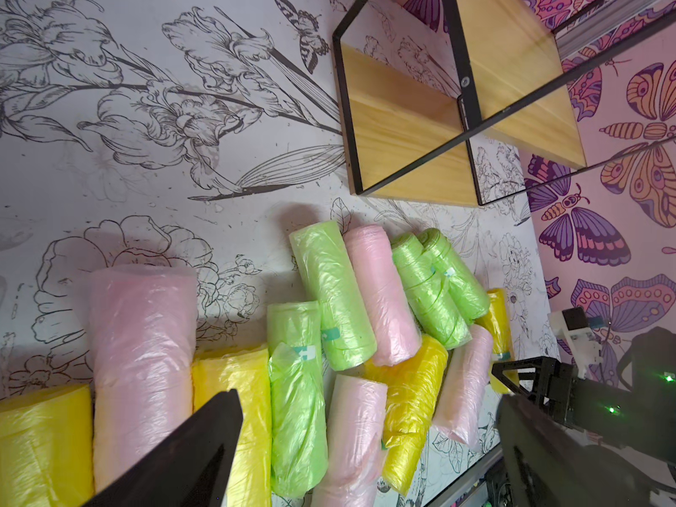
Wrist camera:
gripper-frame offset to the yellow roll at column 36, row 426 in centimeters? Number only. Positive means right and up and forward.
[-16.8, -5.1, 2.7]
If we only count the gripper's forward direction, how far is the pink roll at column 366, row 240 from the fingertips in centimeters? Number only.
21.3
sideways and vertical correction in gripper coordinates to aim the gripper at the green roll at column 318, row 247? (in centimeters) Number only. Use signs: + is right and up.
[-4.9, -3.0]
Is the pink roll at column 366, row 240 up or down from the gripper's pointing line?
down
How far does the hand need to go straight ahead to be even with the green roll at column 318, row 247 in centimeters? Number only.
17.4
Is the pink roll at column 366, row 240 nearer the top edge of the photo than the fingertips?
yes
